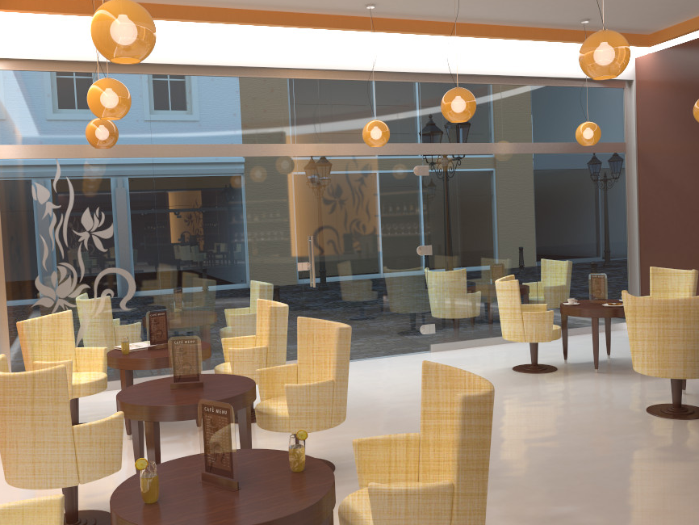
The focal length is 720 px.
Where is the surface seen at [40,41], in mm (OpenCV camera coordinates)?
(-3152, -2255, 7309)

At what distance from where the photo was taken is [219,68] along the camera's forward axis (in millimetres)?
8029

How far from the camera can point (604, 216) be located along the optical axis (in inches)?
393

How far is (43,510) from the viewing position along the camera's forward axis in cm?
277

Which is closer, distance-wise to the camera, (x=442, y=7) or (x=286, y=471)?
(x=286, y=471)

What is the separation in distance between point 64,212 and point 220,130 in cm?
189

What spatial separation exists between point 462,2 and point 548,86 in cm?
242

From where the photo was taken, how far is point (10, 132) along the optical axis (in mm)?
7316

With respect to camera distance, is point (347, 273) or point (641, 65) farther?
point (641, 65)

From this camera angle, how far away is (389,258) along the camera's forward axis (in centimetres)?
885

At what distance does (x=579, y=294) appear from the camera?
988cm

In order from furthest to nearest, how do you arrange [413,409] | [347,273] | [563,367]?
[347,273]
[563,367]
[413,409]

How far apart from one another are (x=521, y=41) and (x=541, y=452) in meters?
5.78

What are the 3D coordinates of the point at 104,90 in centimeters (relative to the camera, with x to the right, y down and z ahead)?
(-168, -118, 492)

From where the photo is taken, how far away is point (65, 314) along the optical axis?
647 centimetres

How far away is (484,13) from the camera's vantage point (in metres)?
8.14

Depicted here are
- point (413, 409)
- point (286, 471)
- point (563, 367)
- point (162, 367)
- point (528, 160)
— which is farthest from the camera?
point (528, 160)

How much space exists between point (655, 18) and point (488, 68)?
6.70 feet

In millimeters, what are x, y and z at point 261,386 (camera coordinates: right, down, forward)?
(-628, 880, 5089)

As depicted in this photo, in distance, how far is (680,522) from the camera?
3856mm

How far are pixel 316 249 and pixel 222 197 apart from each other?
1.27m

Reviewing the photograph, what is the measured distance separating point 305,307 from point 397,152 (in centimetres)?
222

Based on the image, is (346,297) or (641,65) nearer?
(346,297)
